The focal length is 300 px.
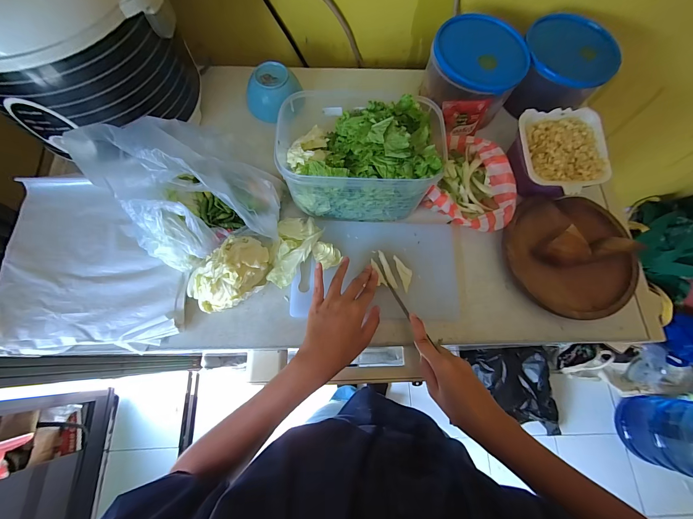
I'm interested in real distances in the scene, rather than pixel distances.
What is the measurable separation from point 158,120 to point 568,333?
63.5cm

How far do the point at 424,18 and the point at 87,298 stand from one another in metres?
0.711

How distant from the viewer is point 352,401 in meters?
0.515

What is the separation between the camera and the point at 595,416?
4.453 feet

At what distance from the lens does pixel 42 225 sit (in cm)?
44.6

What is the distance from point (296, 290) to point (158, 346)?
0.198 meters

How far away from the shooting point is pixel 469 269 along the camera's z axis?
1.498ft

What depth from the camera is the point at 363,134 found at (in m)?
0.380

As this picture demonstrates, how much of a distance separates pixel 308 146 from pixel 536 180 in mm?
337

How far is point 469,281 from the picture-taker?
450 millimetres

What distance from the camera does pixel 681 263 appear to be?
1.106 m

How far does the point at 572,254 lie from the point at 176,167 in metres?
0.520

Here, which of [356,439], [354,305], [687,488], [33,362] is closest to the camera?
[356,439]

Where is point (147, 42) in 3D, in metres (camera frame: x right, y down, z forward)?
(-0.241, -0.264, 0.366)

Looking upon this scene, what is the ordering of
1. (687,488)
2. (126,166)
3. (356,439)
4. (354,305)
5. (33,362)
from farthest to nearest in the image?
(687,488) → (33,362) → (126,166) → (354,305) → (356,439)

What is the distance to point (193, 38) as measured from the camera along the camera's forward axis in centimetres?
61.0

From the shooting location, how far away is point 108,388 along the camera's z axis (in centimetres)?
119.8

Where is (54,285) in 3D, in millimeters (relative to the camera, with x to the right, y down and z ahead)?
(-413, 36, 427)

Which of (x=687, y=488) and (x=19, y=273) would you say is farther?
(x=687, y=488)

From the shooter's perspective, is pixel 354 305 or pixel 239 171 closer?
pixel 354 305

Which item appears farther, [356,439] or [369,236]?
[369,236]

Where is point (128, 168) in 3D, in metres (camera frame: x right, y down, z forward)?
(-0.298, -0.125, 0.413)

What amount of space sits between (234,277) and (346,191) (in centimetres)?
17.9
